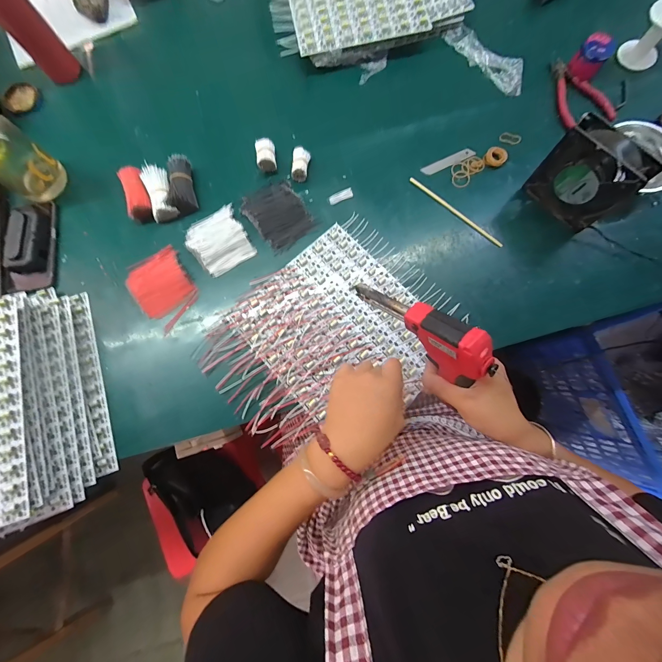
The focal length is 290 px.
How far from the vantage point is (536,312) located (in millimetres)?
459

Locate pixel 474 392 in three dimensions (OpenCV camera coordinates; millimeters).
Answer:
(148, 63, 303)

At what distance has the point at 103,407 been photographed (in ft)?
1.473

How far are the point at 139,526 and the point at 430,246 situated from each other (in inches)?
52.04

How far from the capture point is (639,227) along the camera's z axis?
18.73 inches

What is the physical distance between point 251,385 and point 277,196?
319 mm

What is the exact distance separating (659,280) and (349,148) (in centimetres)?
56.2

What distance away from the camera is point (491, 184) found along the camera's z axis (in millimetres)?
515

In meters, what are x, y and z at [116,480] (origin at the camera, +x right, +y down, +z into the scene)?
(-0.759, 0.531, 1.041)

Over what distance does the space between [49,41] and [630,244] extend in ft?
3.427

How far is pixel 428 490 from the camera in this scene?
0.258 m

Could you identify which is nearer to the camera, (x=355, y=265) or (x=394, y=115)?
(x=355, y=265)

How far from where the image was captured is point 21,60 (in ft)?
1.900

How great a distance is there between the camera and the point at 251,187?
20.73 inches

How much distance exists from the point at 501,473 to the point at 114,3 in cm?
104.2

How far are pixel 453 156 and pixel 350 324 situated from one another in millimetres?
357

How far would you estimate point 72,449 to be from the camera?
409mm

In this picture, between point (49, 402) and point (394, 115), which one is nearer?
point (49, 402)

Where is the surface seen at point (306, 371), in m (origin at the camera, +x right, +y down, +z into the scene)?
(-0.038, 0.061, 0.447)

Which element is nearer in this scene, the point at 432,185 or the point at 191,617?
the point at 191,617

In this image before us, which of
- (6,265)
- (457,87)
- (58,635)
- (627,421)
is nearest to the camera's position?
(6,265)

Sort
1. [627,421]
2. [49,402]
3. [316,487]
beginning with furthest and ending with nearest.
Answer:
[627,421] → [49,402] → [316,487]

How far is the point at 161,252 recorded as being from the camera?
19.62 inches
